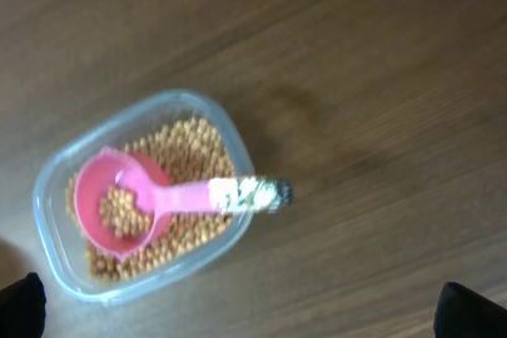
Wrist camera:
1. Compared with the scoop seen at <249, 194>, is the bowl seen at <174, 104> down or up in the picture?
up
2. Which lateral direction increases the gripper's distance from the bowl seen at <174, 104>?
right
